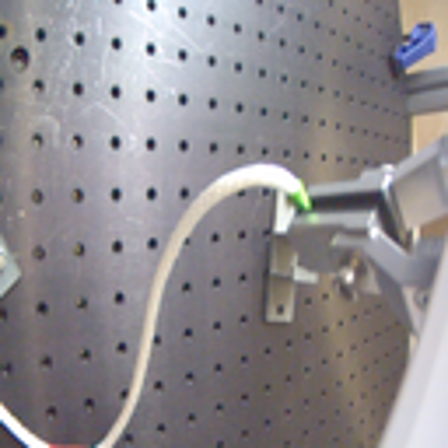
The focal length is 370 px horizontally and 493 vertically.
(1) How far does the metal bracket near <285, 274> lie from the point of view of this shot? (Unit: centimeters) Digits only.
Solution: 28.8
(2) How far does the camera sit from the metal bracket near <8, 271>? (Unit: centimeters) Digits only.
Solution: 18.1
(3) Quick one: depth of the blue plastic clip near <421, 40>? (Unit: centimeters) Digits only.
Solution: 41.7
